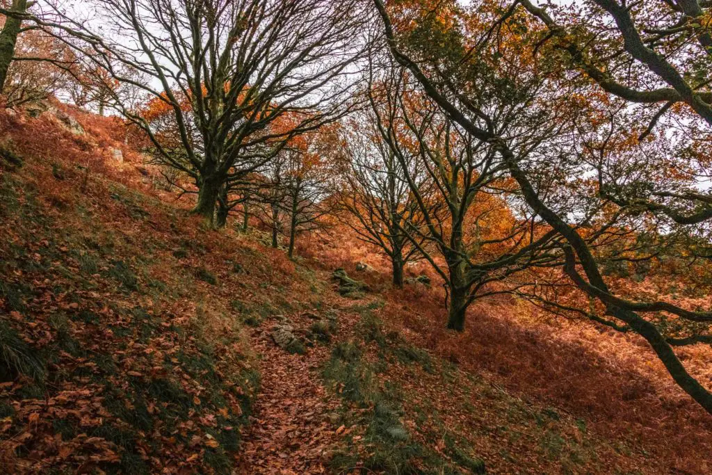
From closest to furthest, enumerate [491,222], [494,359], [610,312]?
[610,312] < [494,359] < [491,222]

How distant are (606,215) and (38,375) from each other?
10491mm

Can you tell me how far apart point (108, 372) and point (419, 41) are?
27.8 ft

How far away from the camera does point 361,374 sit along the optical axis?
6.89 meters

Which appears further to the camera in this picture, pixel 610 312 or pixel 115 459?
pixel 610 312

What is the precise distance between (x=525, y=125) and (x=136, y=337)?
891 cm

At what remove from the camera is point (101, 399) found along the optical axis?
11.4ft

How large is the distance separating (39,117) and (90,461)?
2257 cm

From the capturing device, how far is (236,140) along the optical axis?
470 inches

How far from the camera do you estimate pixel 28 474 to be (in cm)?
246

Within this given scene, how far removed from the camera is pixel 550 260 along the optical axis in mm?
10000

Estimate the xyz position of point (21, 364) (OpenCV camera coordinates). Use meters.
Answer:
(-3.38, 1.28, 3.30)

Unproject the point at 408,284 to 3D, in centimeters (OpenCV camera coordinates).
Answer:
(331, 293, 2052)

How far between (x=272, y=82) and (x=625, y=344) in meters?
19.5

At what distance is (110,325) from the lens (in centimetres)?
475

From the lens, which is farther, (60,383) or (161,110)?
(161,110)

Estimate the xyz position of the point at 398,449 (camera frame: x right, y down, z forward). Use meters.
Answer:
(0.59, 2.98, 4.59)

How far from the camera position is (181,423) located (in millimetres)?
3941

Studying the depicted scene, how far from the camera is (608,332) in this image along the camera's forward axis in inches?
657

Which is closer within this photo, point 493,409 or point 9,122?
point 493,409

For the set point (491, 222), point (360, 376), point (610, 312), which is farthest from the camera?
point (491, 222)

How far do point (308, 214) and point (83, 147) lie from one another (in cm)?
1358

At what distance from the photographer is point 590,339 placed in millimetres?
15914
